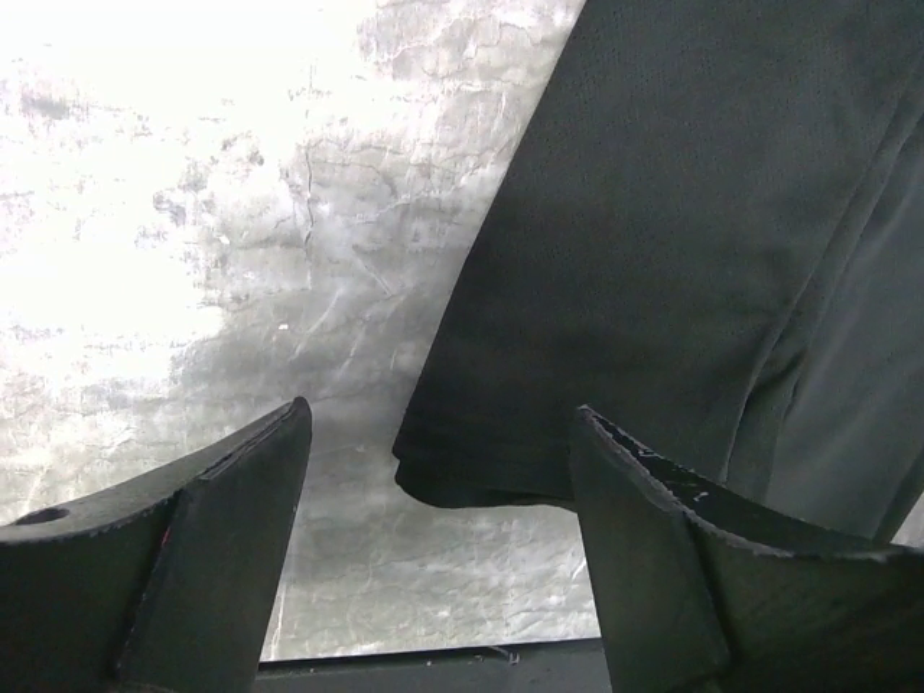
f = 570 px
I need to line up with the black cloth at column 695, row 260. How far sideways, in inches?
right by 3.1 inches
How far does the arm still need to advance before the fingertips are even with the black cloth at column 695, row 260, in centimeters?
about 5.4 centimeters
